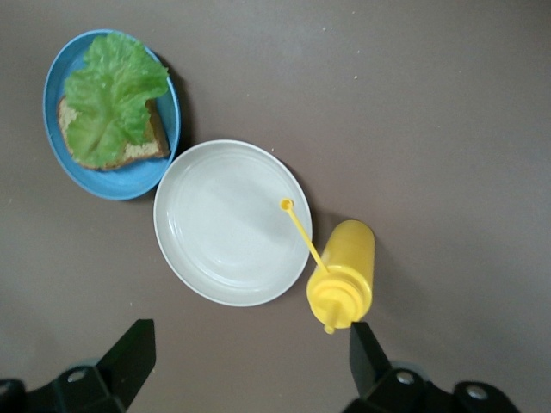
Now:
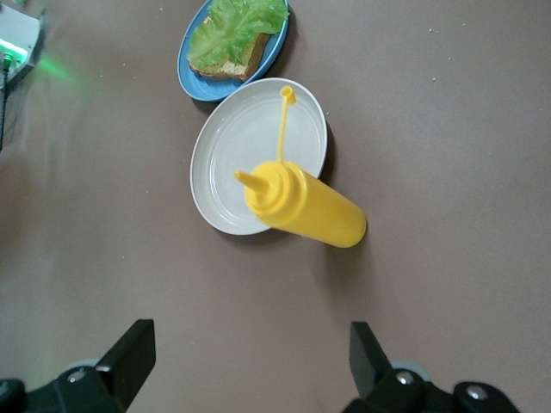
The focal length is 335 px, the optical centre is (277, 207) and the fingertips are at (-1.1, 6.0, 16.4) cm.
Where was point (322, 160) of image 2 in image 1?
[308, 210]
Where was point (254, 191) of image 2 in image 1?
[324, 309]
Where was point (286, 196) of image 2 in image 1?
[361, 306]
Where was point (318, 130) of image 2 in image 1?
[282, 177]
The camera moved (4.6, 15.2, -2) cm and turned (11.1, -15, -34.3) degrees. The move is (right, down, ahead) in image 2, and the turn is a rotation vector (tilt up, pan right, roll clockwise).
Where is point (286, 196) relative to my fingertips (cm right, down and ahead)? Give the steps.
Match in image 1: (361, 306)
Lens distortion: small
Without the rotation = (361, 306) rotated by (-11.1, 15, 34.3) degrees = (362, 456)
Shift in y = 456 - 196 = 260 px
Pixels from centre = 456 - 207 = 249 px
Depth = (focal length · move down - pixels from centre · move ahead) / shift = (335 · 15.2 - 249 · (-2)) / 260 = (5092 - (-498)) / 260 = 5590 / 260 = 21.5 cm
Right of the camera = (x - centre x) · depth / focal length = (286 - 277) · 21.5 / 335 = 0.6 cm
Down from the camera = (y - centre y) · depth / focal length = (196 - 207) · 21.5 / 335 = -0.7 cm
Offset = (right, down, depth) - fingertips = (0.6, -0.7, 21.5) - (-1.1, 6.0, 16.4) = (1.7, -6.7, 5.1) cm
Is that point where the fingertips would close? no
